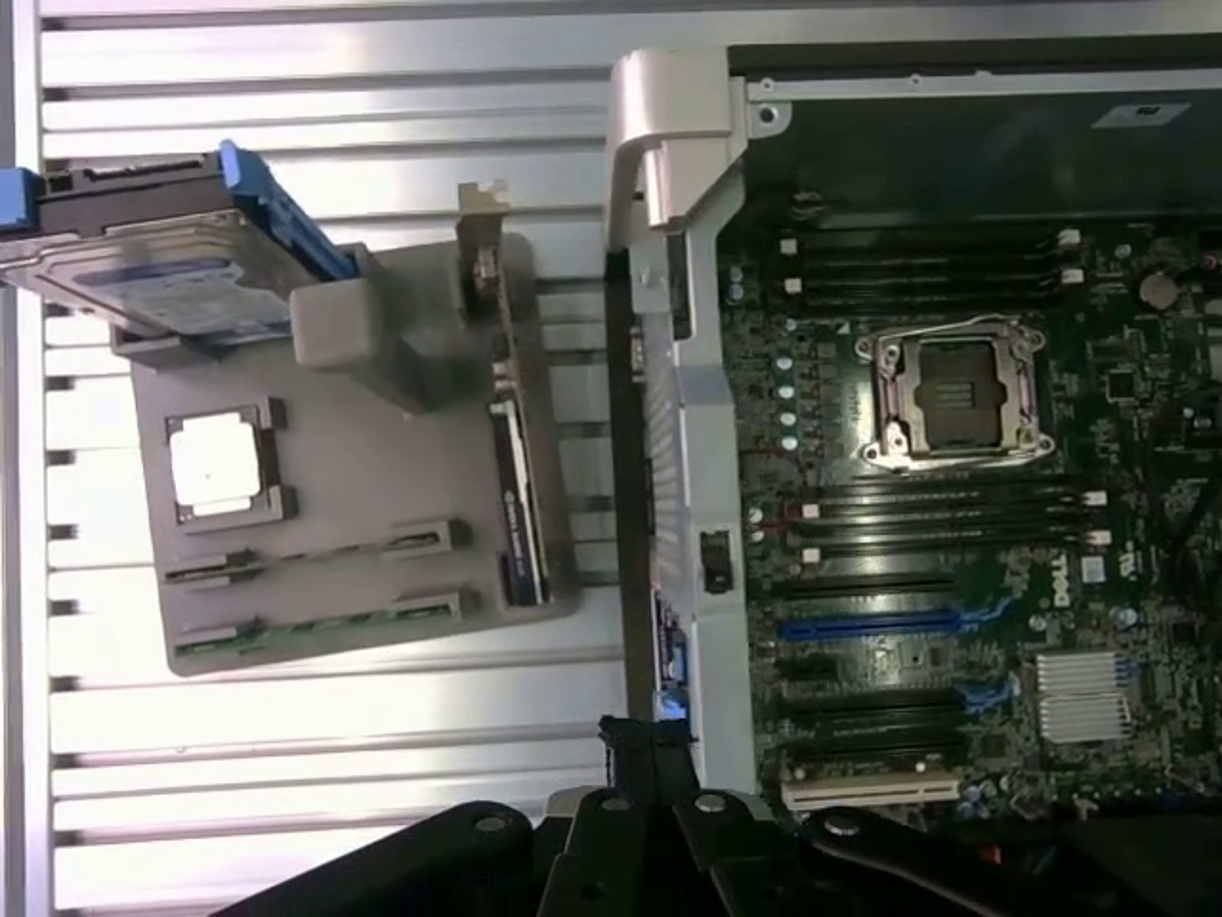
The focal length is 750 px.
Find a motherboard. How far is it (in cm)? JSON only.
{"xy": [978, 409], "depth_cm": 39.2}
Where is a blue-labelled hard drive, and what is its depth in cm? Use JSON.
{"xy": [197, 247], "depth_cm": 27.1}
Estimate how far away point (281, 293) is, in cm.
32.9
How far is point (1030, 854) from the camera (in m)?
0.356
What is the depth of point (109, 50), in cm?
41.4
